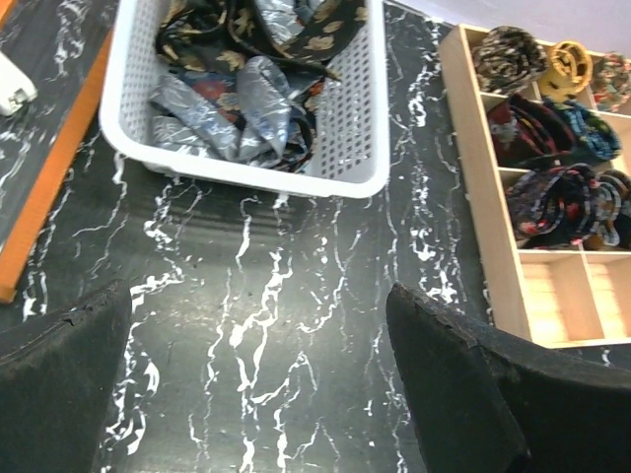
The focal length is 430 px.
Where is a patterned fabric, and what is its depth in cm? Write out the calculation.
Location: (508, 54)
Edge pixels: (488, 33), (523, 87)
Apparent size = sqrt((523 - 488)^2 + (87 - 33)^2) = 64 px
Actual size ≈ 9.2 cm
Depth = focal length * actual size / apparent size = 430 * 9.2 / 64 = 61.8 cm
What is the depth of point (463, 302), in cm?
51.9
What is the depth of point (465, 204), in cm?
56.3
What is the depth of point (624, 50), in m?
0.680
